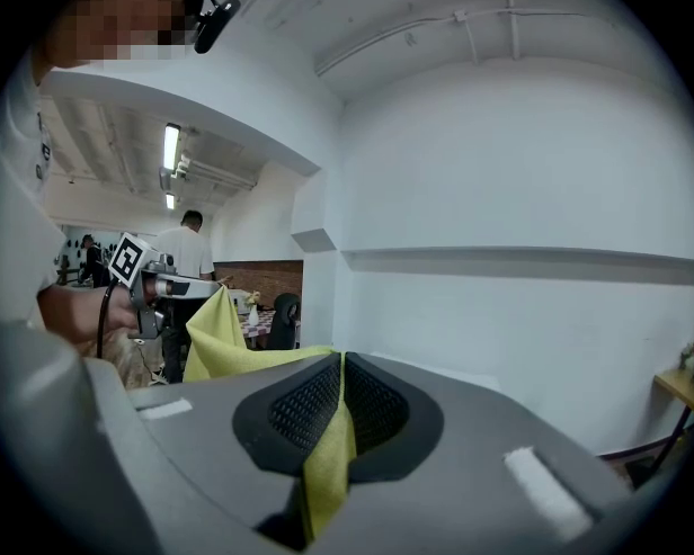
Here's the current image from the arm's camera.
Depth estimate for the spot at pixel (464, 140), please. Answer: 743mm.
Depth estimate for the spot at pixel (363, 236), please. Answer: 1192mm.
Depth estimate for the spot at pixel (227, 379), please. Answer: 63mm.
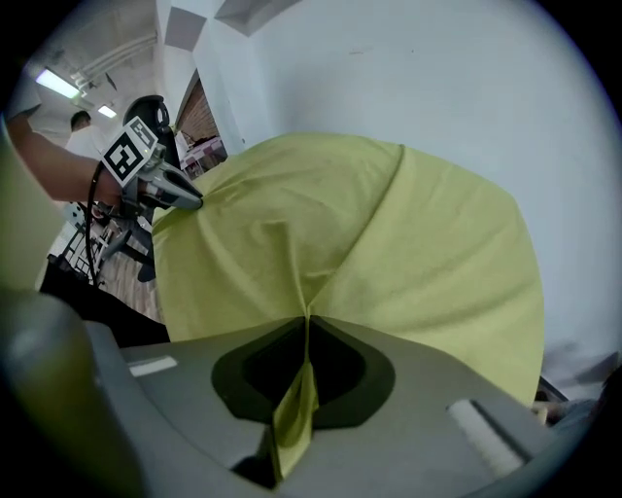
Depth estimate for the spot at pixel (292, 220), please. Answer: 195mm.
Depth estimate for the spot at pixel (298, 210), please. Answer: 206mm.
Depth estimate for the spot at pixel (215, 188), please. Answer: 273mm.
